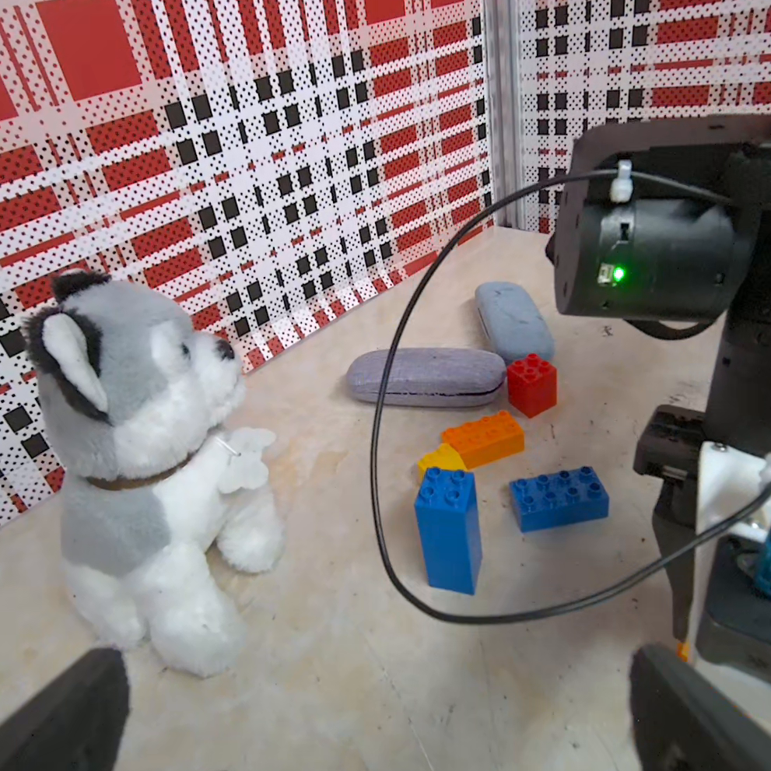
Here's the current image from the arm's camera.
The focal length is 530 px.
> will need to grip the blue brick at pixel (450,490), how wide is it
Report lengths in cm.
About 3.6 centimeters across.
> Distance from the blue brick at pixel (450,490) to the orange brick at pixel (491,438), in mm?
130 millimeters or so.
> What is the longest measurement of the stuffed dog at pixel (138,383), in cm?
Roughly 23.0 centimeters at its longest.
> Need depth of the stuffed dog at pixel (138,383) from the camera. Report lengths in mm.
Maybe 283 millimeters.
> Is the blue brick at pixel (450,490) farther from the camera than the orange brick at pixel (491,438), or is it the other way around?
the orange brick
